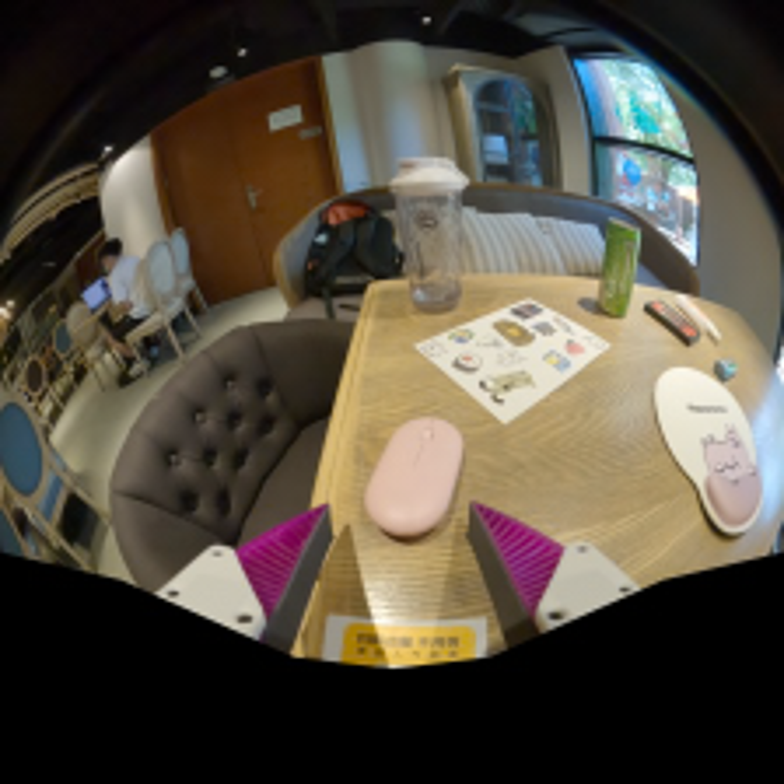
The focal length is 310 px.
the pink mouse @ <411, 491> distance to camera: 208 mm
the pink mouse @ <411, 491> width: 58 mm
